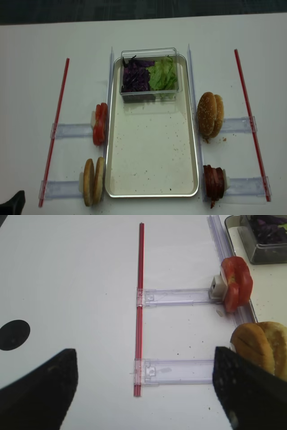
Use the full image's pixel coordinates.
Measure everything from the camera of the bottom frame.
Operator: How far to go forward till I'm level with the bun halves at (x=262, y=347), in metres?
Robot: 0.111 m
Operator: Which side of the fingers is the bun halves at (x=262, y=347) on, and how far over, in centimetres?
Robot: right by 13.2 cm
